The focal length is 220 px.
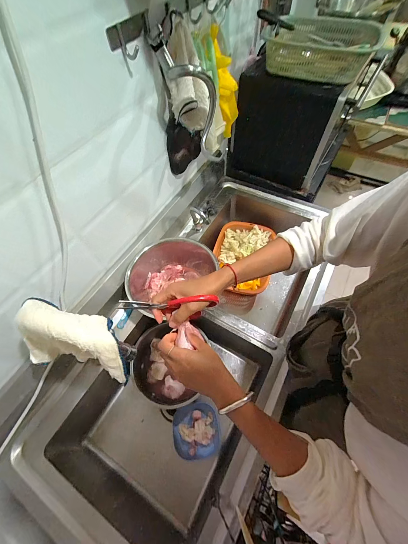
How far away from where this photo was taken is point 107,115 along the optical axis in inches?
18.70

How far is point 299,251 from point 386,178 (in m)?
2.322

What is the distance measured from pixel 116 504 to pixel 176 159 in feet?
3.185

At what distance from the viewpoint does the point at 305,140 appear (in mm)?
863

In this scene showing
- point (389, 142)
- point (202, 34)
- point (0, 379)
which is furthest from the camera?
point (389, 142)

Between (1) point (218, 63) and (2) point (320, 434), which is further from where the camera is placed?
(1) point (218, 63)

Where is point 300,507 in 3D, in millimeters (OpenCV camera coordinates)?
(118, 288, 274)

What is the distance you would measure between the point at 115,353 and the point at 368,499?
354mm

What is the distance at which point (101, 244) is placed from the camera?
62.9 centimetres

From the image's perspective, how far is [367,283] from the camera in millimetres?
300

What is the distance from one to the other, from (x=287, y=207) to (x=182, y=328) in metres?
0.751

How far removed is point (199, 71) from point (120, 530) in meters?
1.011

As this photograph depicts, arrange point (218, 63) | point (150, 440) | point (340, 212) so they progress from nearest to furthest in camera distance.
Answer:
1. point (340, 212)
2. point (218, 63)
3. point (150, 440)

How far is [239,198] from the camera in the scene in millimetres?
1003

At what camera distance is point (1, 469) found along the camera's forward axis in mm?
551

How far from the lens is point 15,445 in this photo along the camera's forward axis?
551mm

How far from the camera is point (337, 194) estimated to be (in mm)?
1976

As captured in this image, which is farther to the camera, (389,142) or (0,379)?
(389,142)

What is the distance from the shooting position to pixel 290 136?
0.867 metres

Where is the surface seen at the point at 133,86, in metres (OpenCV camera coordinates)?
(-0.155, -0.408, 0.495)

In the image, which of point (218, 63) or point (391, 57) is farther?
point (391, 57)

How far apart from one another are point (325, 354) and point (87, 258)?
23.97 inches

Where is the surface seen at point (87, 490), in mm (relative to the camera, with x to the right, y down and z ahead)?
(-282, 532, 547)
